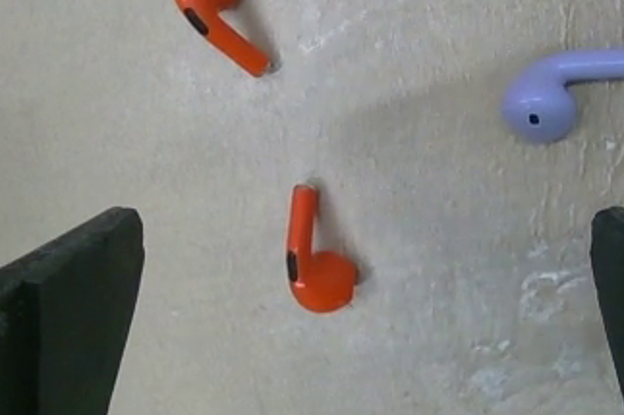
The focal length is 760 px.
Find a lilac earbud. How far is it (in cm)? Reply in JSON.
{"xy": [539, 97], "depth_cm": 16.0}
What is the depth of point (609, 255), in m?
0.140
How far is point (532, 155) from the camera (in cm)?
17.5
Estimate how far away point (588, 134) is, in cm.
16.9
